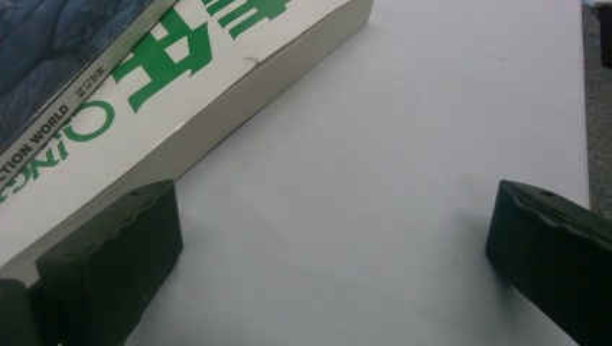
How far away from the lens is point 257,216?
0.329 feet

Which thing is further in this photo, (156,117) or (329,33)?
(329,33)

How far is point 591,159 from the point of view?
84.6 centimetres

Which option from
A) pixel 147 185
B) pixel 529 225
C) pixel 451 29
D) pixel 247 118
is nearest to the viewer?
pixel 529 225

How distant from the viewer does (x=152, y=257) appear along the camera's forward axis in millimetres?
66

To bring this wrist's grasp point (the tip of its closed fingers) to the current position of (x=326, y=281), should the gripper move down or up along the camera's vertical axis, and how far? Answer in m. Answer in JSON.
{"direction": "down", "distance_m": 0.025}

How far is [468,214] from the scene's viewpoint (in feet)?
0.33

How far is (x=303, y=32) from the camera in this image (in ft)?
0.36

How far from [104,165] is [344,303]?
0.08 meters

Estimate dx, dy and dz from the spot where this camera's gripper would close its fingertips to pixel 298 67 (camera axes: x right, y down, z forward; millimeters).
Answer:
(-12, -46, 6)

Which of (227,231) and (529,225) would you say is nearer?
(529,225)

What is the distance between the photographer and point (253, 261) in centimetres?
9.4

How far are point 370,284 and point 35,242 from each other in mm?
89

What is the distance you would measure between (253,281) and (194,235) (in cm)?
2.4

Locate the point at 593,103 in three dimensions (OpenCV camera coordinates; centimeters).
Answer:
(86.6, -20.8, 93.5)

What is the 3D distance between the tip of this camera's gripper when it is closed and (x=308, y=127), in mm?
24

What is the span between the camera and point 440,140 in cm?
11.3

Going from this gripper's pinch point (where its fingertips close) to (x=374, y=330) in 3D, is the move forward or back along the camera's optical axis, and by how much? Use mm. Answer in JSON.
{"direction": "back", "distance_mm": 27}

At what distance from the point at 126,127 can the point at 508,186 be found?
0.350 ft

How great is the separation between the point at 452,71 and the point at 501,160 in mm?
43

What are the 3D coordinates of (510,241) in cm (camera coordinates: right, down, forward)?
(5.0, 1.7, 7.6)

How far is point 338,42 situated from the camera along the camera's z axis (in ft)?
0.43

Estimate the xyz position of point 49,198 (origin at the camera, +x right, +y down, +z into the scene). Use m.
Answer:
(-0.068, 0.007, 0.083)

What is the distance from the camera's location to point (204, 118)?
9.6 cm

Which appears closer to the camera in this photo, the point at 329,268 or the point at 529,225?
the point at 529,225

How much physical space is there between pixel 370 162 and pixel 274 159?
0.03m

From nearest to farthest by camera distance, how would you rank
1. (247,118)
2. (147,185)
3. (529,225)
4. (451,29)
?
(529,225) → (147,185) → (247,118) → (451,29)
